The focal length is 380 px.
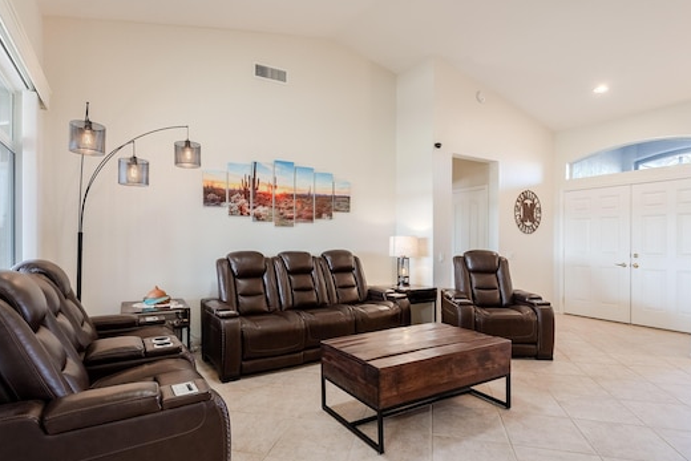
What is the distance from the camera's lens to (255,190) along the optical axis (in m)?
4.56

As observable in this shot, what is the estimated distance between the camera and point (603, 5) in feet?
12.5

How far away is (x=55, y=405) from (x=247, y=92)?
394 cm

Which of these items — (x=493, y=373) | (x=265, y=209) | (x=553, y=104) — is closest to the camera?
(x=493, y=373)

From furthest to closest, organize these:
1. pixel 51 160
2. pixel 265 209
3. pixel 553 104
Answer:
pixel 553 104, pixel 265 209, pixel 51 160

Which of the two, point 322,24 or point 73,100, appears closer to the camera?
point 73,100

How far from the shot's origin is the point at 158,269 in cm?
403

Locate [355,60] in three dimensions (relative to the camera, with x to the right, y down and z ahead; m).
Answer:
(0.13, -2.34, 5.35)

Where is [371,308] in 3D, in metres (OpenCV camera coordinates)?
(0.28, 0.86, 4.14)

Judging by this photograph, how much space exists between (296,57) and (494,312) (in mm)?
3871

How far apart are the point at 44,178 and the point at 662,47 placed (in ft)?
21.2

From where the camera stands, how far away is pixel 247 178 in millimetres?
4521

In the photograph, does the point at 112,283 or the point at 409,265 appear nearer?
the point at 112,283

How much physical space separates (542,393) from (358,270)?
2.33 meters

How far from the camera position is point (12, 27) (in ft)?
7.87

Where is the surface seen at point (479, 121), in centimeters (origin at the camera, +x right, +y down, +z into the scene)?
(192, -156, 558)

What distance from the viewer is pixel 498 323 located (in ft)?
13.0

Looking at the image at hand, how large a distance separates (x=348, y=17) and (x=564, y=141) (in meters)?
4.24

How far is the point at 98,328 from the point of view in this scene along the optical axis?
2852 millimetres

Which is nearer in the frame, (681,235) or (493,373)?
(493,373)

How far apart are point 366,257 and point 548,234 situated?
3.33m

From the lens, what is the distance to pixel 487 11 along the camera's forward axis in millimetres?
4158

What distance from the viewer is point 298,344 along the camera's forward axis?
11.9ft
